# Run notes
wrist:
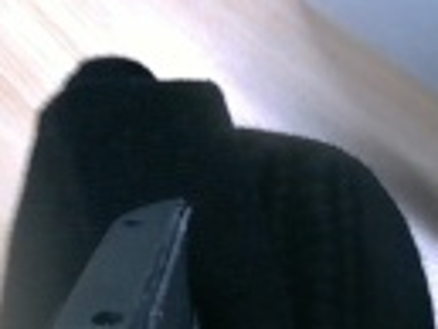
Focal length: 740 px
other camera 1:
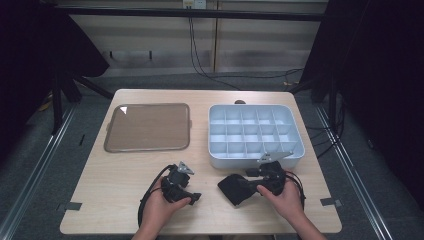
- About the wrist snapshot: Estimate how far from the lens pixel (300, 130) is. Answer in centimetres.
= 17.6
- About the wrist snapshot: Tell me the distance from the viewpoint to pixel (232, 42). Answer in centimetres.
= 19.7
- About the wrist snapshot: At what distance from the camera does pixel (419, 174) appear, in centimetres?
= 16.1
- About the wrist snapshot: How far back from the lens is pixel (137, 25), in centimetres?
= 21.0
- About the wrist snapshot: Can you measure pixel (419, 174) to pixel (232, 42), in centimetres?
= 6.4
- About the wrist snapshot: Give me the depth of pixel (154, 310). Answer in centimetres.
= 7.4
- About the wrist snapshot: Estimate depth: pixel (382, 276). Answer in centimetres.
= 11.8
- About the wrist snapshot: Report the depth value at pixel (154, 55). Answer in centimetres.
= 20.2
